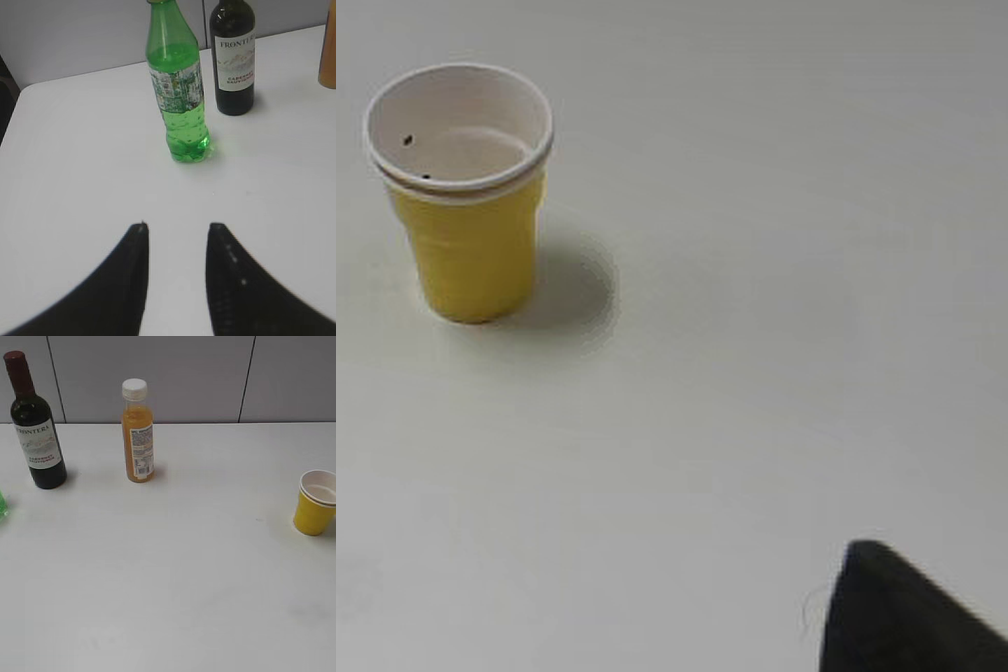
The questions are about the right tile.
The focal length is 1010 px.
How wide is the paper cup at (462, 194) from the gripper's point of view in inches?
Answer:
2.3
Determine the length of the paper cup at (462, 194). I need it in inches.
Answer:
3.8
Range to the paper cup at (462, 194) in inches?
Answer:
14.0
